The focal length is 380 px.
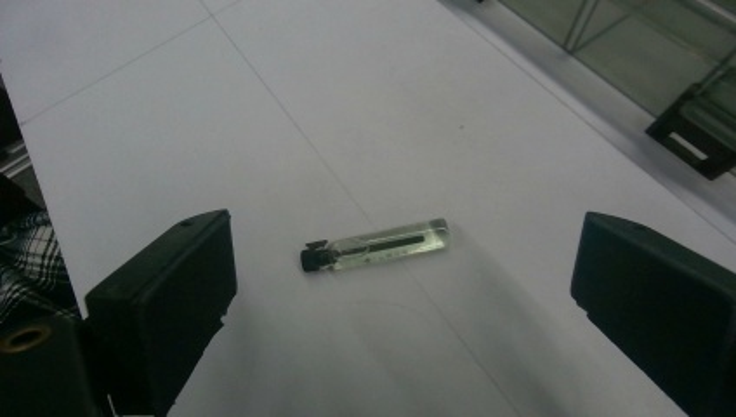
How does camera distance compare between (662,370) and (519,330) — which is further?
(519,330)

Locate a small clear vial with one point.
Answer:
[377,245]

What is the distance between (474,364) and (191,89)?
168 millimetres

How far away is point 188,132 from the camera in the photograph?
168 millimetres

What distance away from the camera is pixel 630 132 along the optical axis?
144 mm

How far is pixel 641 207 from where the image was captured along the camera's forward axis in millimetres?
133

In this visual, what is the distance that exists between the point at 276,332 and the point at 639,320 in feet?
0.342

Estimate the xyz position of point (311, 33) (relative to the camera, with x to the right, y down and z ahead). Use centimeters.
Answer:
(-2.7, -8.4, 18.3)

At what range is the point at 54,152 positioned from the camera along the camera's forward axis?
17.2 cm

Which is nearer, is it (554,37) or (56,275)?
(554,37)

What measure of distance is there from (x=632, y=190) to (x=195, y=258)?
0.144 m

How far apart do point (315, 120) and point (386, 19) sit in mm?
64

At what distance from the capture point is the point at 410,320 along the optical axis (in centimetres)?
12.7

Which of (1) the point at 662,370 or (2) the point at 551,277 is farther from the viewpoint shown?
(2) the point at 551,277

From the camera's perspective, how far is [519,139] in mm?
148

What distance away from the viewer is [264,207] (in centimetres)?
14.9

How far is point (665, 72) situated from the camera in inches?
4.99

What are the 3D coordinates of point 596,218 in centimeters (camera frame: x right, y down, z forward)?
(5.2, 0.2, 8.5)
